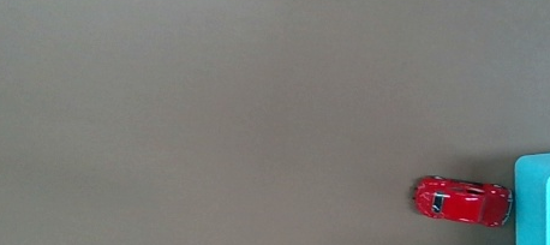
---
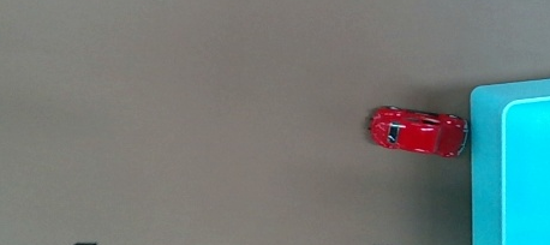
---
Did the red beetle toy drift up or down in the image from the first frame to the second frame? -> Up
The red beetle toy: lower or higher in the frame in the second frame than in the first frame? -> Higher
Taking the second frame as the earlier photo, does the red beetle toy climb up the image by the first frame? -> No
